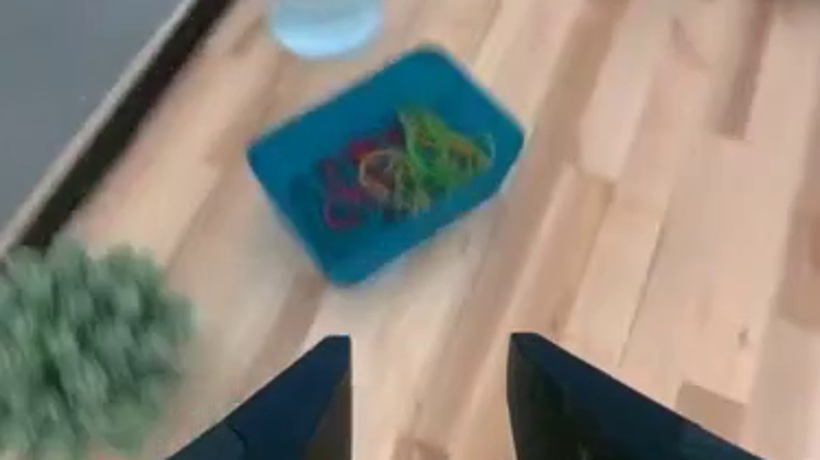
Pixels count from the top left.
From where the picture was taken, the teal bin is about 58.7 centimetres away.
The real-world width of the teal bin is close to 18.7 centimetres.
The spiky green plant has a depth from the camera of 40.2 centimetres.
